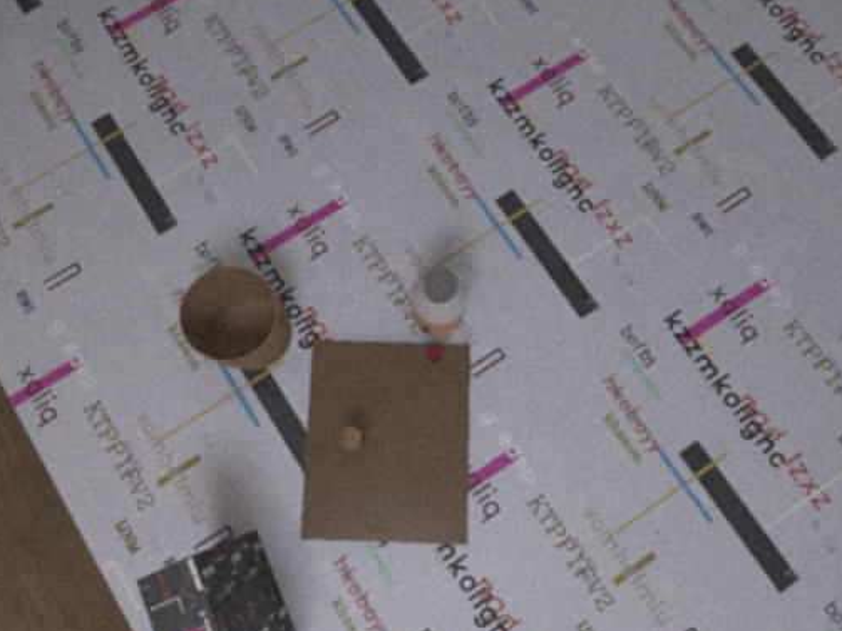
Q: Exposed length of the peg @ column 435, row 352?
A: 2 centimetres
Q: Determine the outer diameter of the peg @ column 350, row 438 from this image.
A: 2 centimetres
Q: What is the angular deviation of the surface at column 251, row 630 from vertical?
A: 0 degrees
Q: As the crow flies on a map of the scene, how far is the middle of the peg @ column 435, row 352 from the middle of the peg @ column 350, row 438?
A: 12 centimetres
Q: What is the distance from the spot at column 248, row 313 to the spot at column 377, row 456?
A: 20 centimetres
